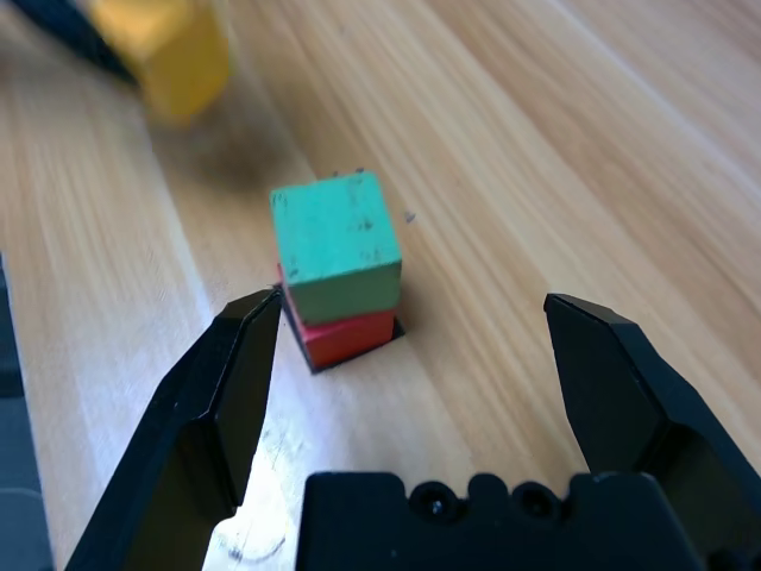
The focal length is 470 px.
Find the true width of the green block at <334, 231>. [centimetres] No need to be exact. 4
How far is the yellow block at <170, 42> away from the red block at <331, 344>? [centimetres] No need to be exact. 14
